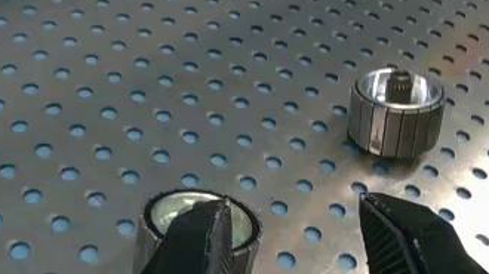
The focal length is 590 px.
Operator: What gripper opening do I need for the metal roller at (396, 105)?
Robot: 3.6 centimetres
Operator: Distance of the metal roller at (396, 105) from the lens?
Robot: 22.3 centimetres
